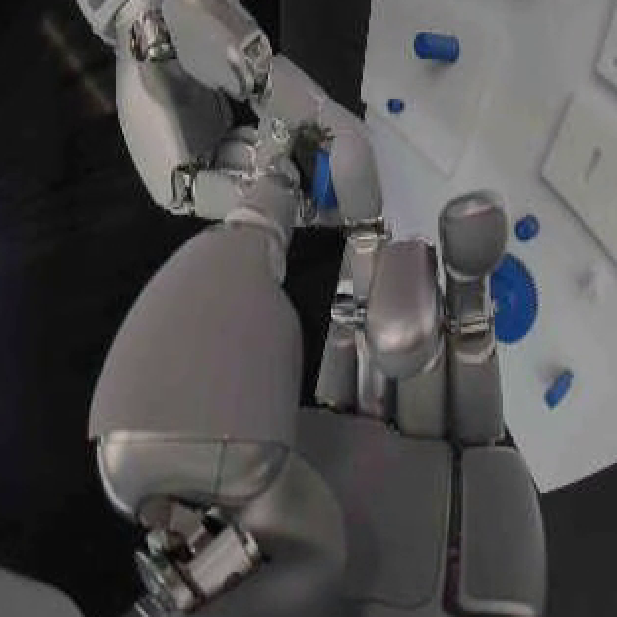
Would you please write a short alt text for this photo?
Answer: A grey robotic hand is seen up close beside a pale surface with scattered small parts.
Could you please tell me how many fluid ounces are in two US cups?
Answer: 16 US fluid ounces.
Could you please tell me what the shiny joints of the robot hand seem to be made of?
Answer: The shiny joints seem to be made of metal.
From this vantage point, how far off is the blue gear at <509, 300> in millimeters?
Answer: ~169 mm
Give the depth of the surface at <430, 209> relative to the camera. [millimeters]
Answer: ~245 mm
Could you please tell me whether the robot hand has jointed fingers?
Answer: Yes, it does.
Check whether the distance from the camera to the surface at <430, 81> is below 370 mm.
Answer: yes
